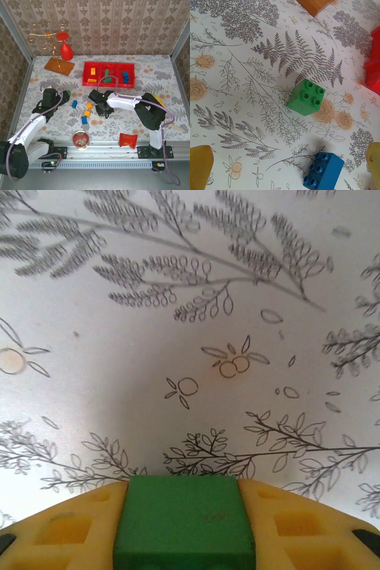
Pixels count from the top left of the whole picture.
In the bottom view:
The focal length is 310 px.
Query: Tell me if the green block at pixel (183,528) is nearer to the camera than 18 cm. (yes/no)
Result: yes
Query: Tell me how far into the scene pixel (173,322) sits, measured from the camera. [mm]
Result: Around 86 mm.
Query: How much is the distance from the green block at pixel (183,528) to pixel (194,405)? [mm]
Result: roughly 35 mm
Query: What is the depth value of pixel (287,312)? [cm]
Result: Roughly 8.7 cm.
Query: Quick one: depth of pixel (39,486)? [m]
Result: Close to 0.100 m.
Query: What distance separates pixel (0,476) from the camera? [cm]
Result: I'd say 9.8 cm.
